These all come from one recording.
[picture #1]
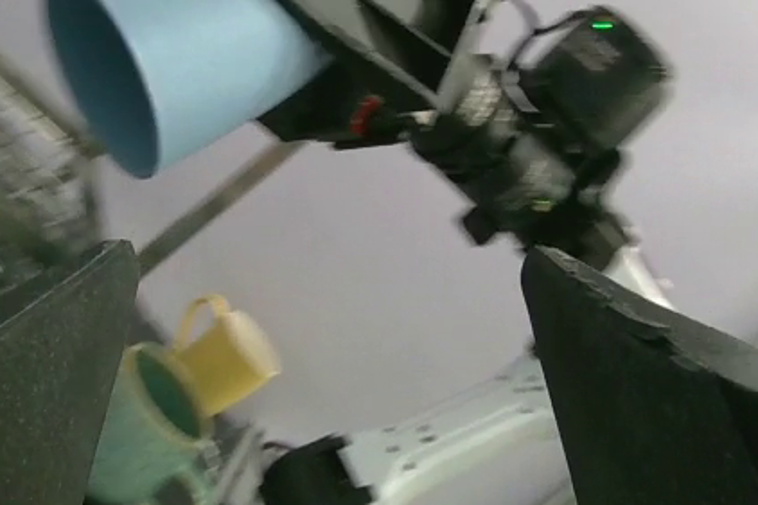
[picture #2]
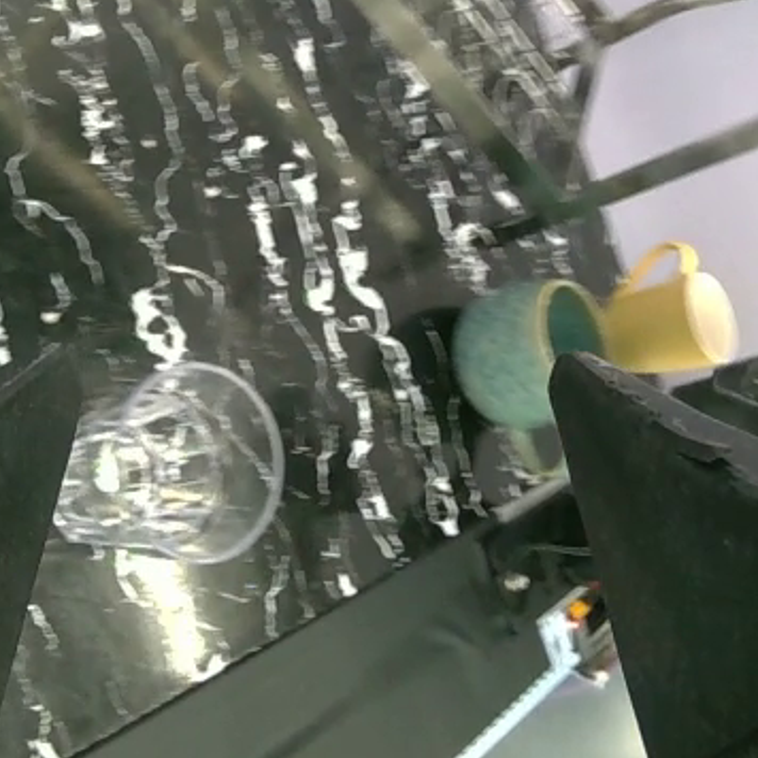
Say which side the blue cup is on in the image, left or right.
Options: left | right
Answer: right
